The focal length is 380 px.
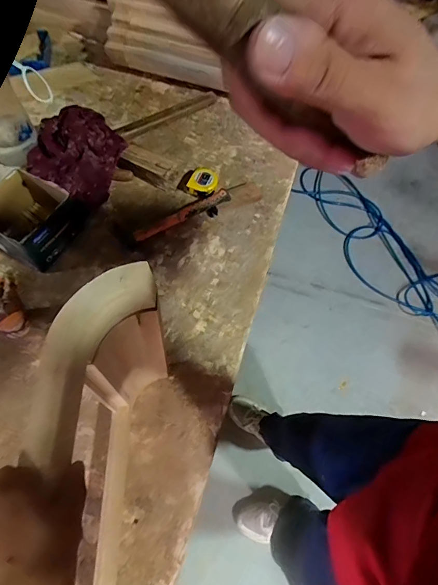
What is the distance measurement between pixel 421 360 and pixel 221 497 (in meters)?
0.974

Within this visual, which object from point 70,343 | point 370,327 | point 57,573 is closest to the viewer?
point 57,573

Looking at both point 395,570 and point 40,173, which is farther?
point 40,173

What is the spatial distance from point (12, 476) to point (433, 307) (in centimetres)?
181.1

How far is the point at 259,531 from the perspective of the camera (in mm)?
1208

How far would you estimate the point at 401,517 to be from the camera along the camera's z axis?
1.262ft

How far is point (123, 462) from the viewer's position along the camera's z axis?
60.1 centimetres

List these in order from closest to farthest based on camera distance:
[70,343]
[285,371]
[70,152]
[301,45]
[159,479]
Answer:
[301,45] → [70,343] → [159,479] → [70,152] → [285,371]

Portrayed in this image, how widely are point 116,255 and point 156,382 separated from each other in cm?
27.5

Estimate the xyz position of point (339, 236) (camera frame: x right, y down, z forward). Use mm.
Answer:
(574, -266, 1794)

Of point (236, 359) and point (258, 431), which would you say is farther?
point (258, 431)

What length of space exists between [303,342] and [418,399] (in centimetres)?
48.3

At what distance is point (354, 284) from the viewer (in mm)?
1715

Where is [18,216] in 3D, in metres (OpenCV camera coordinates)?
(-0.410, -0.156, 0.769)

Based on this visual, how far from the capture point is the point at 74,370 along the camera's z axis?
33.4 cm

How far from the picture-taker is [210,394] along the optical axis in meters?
0.690

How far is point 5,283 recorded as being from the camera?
1.951 feet

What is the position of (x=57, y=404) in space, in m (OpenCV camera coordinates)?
(-0.133, 0.093, 0.310)

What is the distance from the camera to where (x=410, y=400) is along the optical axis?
147.2cm

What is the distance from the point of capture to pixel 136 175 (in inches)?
34.18

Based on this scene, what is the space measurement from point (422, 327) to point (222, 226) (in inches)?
47.91

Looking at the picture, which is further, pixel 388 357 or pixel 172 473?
pixel 388 357

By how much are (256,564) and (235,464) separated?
0.981 ft
